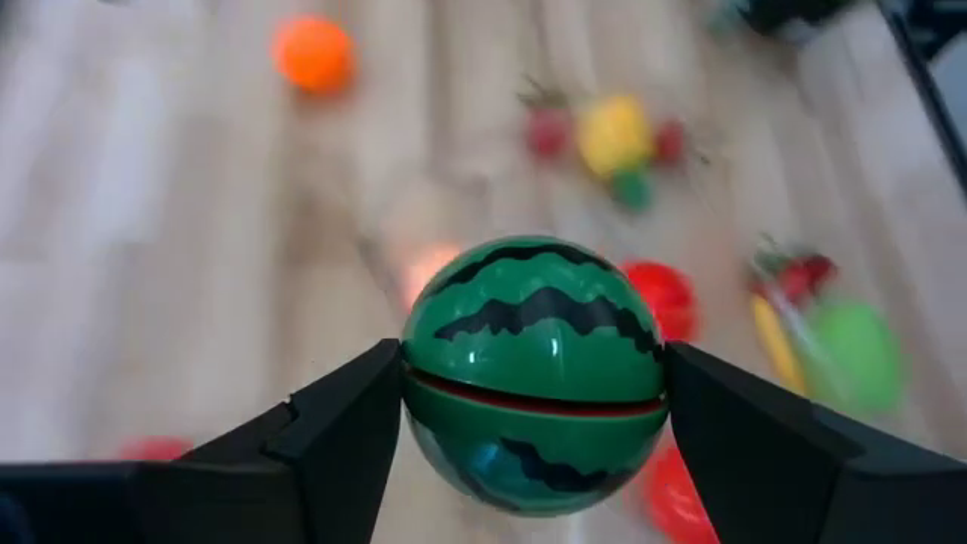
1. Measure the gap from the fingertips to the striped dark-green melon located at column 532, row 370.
23 millimetres.
